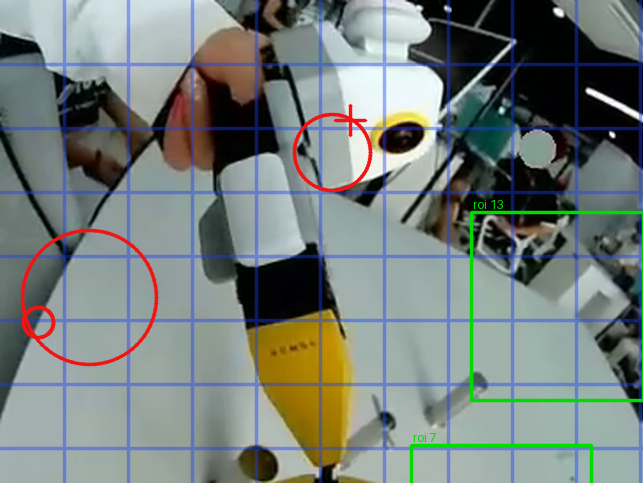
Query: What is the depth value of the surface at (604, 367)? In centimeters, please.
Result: That's 75.3 cm.
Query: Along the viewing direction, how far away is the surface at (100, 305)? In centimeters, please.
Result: Its depth is about 23.8 cm.
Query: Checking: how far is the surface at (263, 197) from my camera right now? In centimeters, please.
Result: Depth: 10.8 cm.
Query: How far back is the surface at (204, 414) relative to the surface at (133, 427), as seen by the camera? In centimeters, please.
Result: Roughly 3.1 cm.
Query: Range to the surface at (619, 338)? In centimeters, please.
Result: Its depth is about 308.9 cm.
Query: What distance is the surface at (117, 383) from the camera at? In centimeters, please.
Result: The camera is 19.9 cm from the surface at (117, 383).
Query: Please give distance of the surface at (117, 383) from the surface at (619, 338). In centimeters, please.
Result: Roughly 455.4 cm in a straight line.
